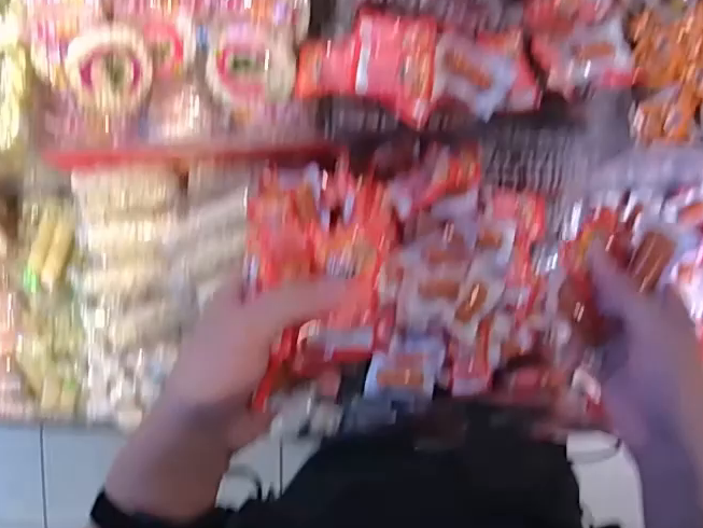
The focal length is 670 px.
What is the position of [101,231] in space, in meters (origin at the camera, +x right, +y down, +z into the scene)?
(-0.261, -0.036, 0.663)

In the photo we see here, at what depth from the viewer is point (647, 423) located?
1.189 feet

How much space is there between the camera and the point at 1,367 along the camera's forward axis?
2.421ft

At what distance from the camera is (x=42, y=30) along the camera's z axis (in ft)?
1.712

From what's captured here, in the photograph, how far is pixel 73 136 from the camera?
1.933 ft

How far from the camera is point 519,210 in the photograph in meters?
0.635

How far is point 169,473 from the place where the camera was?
336 mm

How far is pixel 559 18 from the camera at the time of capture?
548 mm

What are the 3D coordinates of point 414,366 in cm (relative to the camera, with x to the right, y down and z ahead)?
(6.3, 10.0, 64.9)

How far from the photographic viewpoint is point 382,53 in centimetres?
52.9

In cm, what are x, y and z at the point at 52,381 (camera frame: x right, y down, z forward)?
(-35.7, 14.1, 73.1)

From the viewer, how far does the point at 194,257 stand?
2.042ft
